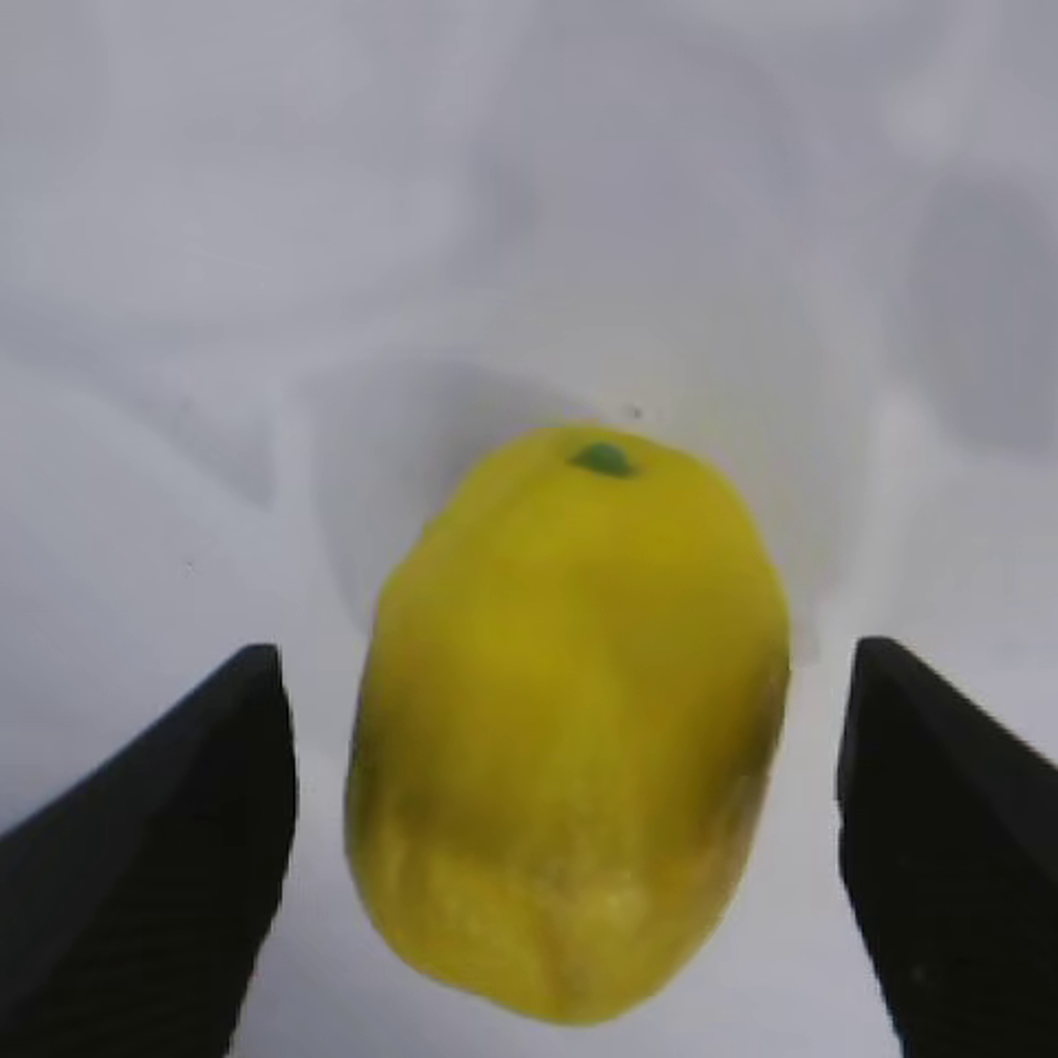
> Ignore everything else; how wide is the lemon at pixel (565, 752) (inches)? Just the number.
1.8
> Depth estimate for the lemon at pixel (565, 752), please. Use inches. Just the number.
4.1
